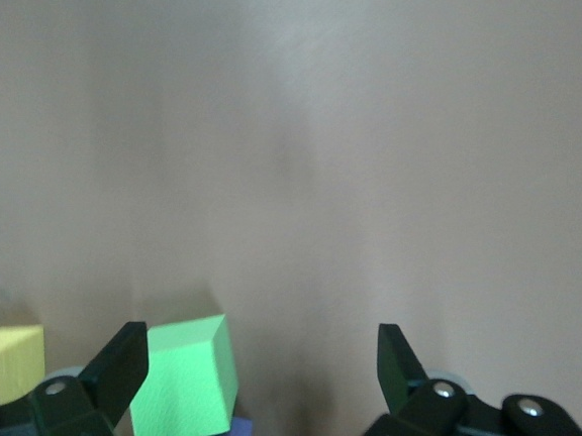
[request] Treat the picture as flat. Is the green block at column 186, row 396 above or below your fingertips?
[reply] below
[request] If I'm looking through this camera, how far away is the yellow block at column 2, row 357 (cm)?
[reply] about 26 centimetres
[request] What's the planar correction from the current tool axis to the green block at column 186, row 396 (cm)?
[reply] left by 5 centimetres and down by 7 centimetres
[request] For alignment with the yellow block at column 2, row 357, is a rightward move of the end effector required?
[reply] nope
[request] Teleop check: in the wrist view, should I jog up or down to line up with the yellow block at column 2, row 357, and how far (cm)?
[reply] down by 5 centimetres
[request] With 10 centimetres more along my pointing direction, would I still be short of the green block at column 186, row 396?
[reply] nope
